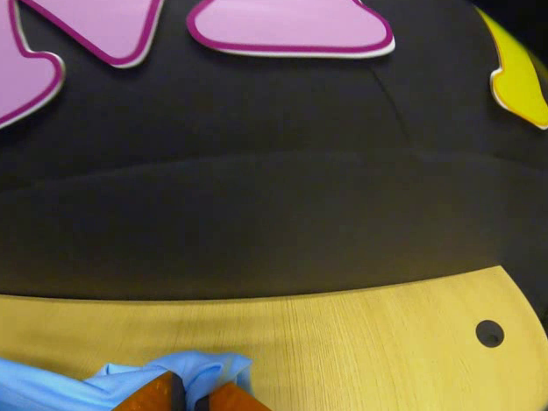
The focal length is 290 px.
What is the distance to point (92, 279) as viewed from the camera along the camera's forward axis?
12.24 inches

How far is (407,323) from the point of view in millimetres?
317

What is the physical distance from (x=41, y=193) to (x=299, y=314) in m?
0.347

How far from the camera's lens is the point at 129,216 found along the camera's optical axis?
0.795ft

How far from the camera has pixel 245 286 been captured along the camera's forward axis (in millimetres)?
349

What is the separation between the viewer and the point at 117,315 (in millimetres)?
340

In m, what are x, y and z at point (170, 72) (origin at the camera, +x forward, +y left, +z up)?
(0.168, 0.062, 0.109)

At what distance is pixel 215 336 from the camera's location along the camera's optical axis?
0.314m

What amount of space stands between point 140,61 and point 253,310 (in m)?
0.348

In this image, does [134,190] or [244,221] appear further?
[244,221]

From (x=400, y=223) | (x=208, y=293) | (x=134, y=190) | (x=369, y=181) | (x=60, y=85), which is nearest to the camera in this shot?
(x=60, y=85)

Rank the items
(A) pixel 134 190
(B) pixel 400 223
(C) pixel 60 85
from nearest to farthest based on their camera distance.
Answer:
1. (C) pixel 60 85
2. (A) pixel 134 190
3. (B) pixel 400 223

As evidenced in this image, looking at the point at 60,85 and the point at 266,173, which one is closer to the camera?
the point at 60,85

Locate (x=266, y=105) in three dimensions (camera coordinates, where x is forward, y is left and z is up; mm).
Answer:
(198, 1, 84)

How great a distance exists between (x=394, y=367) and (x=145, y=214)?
0.334 metres

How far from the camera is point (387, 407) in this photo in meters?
0.204

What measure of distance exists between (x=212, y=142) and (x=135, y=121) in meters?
0.062

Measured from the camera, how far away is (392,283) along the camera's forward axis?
1.257 feet

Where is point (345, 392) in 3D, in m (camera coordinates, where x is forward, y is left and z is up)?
(0.231, -0.095, -0.210)

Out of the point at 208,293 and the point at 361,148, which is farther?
the point at 208,293

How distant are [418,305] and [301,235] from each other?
0.227 metres

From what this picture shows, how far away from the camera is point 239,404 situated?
0.087 meters

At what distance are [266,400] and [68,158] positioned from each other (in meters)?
0.329
